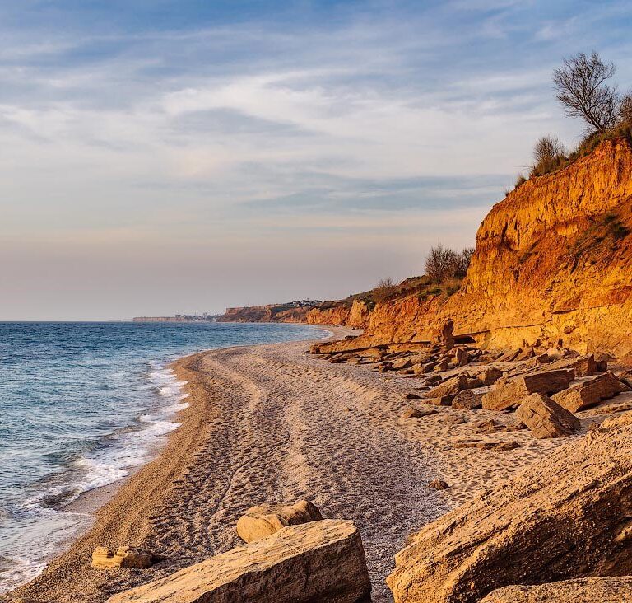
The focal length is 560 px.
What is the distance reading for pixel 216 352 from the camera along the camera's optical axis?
201 ft

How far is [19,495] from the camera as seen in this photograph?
13.4m

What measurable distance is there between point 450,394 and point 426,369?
9576 mm

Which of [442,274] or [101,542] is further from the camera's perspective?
[442,274]

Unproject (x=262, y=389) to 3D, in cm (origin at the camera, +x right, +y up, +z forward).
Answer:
(-276, -456, 2927)

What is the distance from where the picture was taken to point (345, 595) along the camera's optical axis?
5848mm

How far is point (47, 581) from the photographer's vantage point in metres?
8.73

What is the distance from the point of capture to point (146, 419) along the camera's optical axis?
76.8ft

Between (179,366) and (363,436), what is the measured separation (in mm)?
32413

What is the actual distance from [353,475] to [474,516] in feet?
22.6

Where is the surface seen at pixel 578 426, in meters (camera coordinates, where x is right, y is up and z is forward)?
(6.24, -2.97, 13.40)

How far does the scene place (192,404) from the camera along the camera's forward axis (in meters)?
26.6

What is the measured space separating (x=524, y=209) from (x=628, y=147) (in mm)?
7556

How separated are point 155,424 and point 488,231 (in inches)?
952

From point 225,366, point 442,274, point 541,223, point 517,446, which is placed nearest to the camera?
point 517,446

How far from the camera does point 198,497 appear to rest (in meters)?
12.1

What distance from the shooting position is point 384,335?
4491 cm

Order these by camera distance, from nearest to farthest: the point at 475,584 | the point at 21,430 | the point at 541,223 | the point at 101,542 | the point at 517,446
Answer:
the point at 475,584 < the point at 101,542 < the point at 517,446 < the point at 21,430 < the point at 541,223

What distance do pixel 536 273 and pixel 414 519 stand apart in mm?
22581

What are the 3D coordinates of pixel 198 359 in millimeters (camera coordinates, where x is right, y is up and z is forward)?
(-10906, -5396, 52312)

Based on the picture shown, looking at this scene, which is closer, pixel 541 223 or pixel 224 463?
pixel 224 463

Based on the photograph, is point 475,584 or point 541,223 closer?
point 475,584

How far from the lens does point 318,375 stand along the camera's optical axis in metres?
32.9
